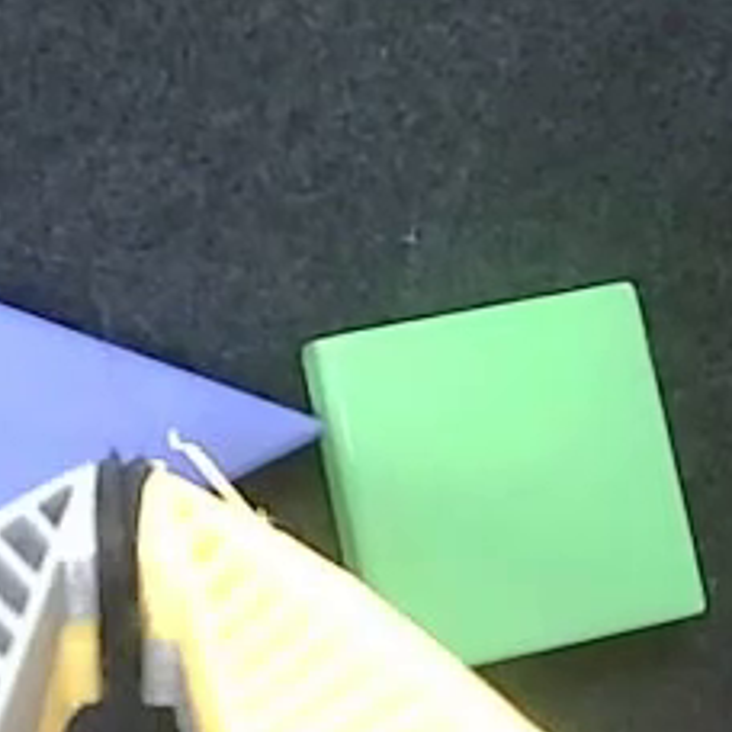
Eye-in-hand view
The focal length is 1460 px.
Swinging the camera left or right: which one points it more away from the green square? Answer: left
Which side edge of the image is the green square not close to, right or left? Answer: left
